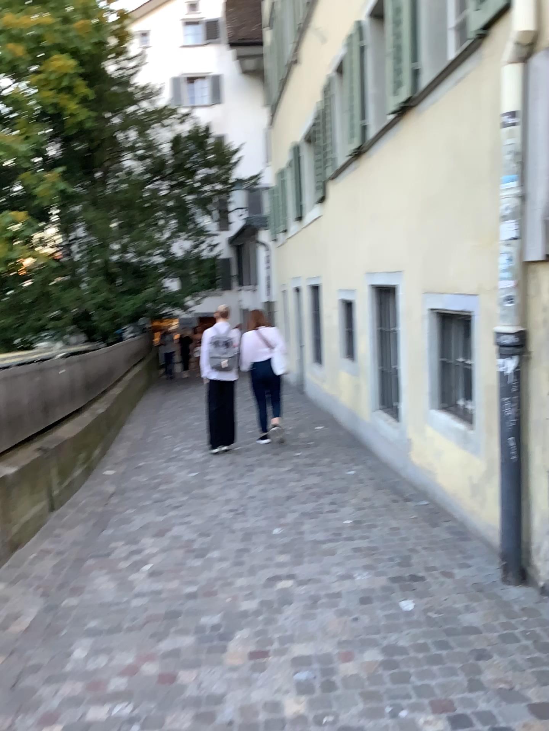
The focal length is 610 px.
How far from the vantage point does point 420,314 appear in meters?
4.78

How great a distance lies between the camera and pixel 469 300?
389 cm

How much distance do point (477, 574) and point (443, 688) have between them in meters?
1.11

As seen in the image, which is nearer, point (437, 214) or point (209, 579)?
point (209, 579)

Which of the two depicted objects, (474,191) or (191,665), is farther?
(474,191)

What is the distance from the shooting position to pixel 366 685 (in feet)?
8.07

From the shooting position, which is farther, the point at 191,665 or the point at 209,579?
the point at 209,579

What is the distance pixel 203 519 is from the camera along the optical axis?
473 cm

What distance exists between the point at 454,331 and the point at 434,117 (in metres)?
1.53

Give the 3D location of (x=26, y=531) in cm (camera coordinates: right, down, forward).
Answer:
(-180, 127, 443)

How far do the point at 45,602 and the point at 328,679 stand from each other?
1.79m

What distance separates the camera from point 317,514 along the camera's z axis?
15.3ft

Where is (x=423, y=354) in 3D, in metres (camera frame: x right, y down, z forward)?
(1.19, -0.03, 4.82)

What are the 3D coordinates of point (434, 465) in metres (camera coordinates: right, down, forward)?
(1.25, 0.84, 4.71)

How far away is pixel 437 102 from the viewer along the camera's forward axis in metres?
4.23

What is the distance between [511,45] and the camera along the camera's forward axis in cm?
294

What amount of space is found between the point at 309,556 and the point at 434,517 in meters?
1.09

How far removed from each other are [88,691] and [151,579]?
3.58 ft

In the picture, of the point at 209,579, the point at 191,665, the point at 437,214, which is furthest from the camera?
the point at 437,214

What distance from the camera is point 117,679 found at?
8.71 ft

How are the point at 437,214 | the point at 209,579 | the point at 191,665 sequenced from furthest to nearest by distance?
the point at 437,214 → the point at 209,579 → the point at 191,665

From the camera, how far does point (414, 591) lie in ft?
10.7

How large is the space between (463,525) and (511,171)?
2354 mm
